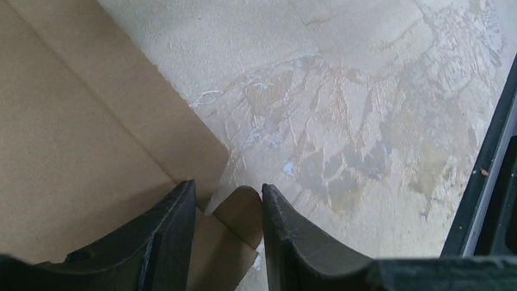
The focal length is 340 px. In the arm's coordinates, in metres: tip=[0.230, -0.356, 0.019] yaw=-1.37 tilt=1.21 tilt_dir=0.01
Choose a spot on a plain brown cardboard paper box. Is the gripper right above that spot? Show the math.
Plain brown cardboard paper box: pixel (82, 135)
Going straight down, the gripper lands at: (217, 195)
Gap right in the image ≈ -0.062 m
Gap up in the image ≈ 0.020 m
Image right, in the arm's axes = (cos(yaw), sin(yaw)) = (cos(-1.37), sin(-1.37)) = (0.199, -0.980)
Image up, in the arm's axes = (-sin(yaw), cos(yaw)) = (0.980, 0.199)
Move = gap right × image right + gap up × image up = -0.062 × (0.199, -0.980) + 0.020 × (0.980, 0.199) = (0.007, 0.065) m
New position = tip + move = (0.230, -0.356) + (0.007, 0.065) = (0.237, -0.291) m
Distance to move = √(0.007² + 0.065²) = 0.065 m
Lined up (within 0.02 m)? 0.065 ≥ 0.02, so no
